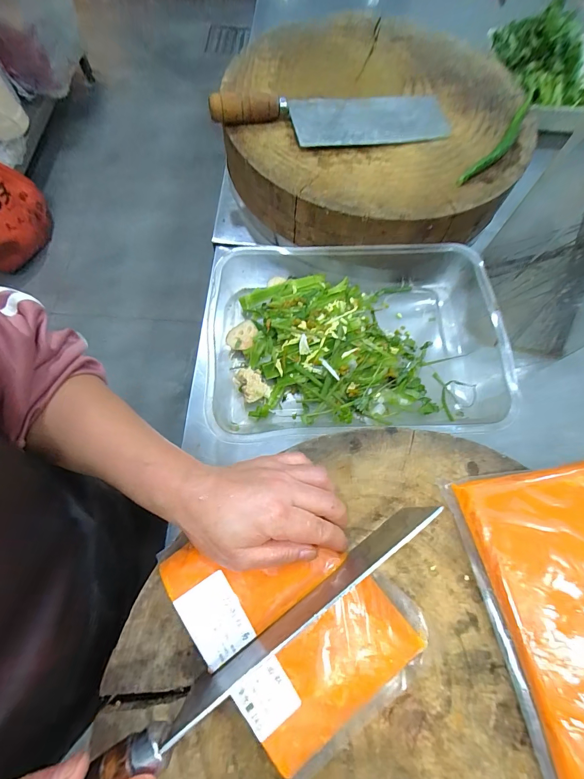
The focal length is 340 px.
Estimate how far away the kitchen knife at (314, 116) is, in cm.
46.8
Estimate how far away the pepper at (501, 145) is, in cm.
46.5
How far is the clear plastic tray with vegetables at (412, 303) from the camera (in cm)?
44.9
